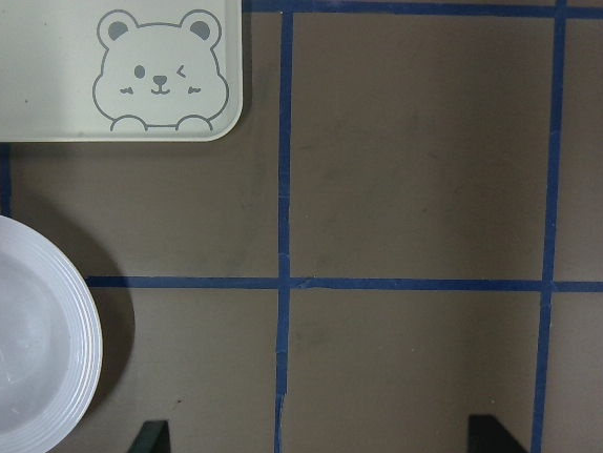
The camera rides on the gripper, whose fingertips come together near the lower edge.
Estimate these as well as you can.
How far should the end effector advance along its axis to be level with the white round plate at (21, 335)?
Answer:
26.2 centimetres.
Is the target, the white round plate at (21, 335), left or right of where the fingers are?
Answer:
Left.
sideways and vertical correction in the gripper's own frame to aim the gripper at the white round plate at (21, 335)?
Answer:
Left by 23.8 centimetres, down by 3.9 centimetres.
